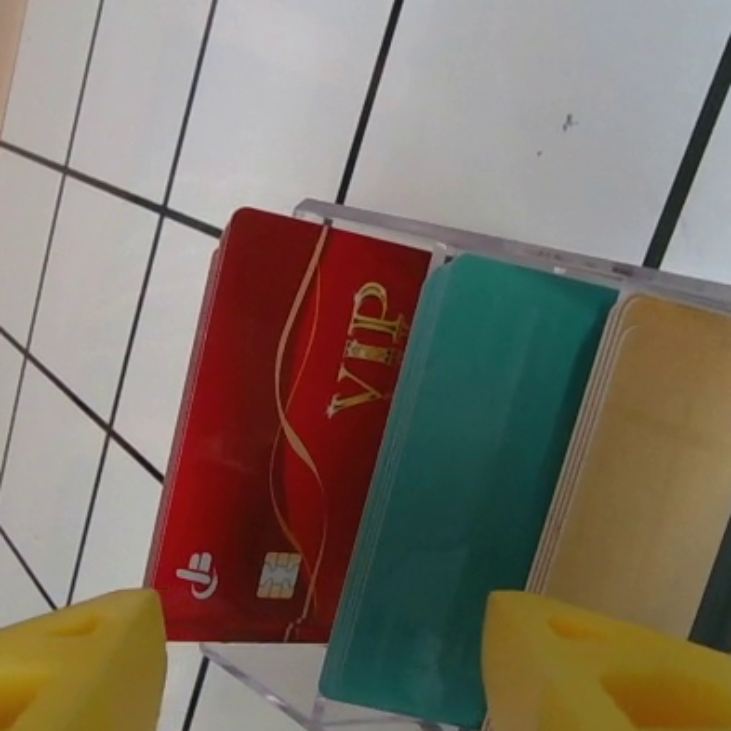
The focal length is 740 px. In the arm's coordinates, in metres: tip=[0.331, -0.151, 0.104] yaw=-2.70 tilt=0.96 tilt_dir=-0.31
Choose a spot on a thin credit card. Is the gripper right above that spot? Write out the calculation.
Thin credit card: at (309, 302)
Where the gripper would land: (528, 579)
Gap right in the picture ≈ -0.035 m
Gap up in the picture ≈ 0.052 m
Picture right, in the arm's axes = (cos(yaw), sin(yaw)) = (cos(-2.70), sin(-2.70)) = (-0.904, -0.427)
Picture up, in the arm's axes = (-sin(yaw), cos(yaw)) = (0.427, -0.904)
Move = gap right · picture right + gap up · picture up = -0.035 · (-0.904, -0.427) + 0.052 · (0.427, -0.904) = (0.054, -0.032) m
Target = tip + move = (0.331, -0.151) + (0.054, -0.032) = (0.385, -0.183) m
Distance to move = √(0.054² + (-0.032)²) = 0.063 m
Lined up (within 0.02 m)? 0.063 ≥ 0.02, so no
